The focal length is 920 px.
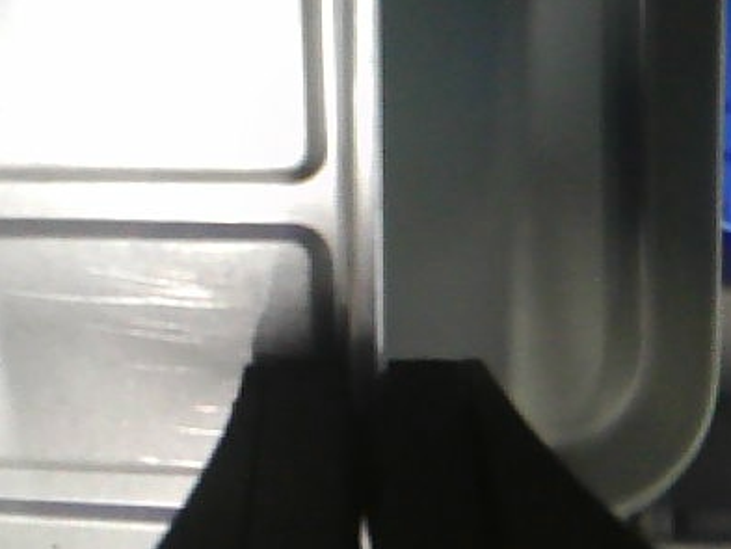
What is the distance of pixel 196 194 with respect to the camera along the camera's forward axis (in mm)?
123

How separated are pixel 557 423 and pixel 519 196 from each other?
0.055 meters

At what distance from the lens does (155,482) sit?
139 millimetres

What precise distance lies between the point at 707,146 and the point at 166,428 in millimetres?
123

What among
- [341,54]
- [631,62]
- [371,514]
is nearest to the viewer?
[371,514]

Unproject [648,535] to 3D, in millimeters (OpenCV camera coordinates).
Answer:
(69, 63, 236)

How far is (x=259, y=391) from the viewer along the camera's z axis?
4.27 inches

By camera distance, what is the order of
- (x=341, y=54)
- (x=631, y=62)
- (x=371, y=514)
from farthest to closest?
1. (x=631, y=62)
2. (x=341, y=54)
3. (x=371, y=514)

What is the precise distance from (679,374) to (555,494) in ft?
0.446

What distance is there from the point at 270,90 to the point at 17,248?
4.2 cm

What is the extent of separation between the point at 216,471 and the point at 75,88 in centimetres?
5.7

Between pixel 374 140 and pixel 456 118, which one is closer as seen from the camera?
pixel 374 140

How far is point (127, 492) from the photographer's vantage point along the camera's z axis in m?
0.140

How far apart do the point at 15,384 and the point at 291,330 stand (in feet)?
0.139

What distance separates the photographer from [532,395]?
0.226 m

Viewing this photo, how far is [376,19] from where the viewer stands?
11.6cm

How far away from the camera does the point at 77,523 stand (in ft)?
0.467

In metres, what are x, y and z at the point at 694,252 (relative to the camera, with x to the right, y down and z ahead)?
(0.070, -0.005, 0.199)

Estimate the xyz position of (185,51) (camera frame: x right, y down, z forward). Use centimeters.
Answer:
(-2.4, -2.9, 11.8)

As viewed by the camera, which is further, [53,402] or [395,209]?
[395,209]

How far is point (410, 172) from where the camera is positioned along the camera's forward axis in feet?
0.684

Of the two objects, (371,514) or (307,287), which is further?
(307,287)

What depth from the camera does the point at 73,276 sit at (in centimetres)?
12.8
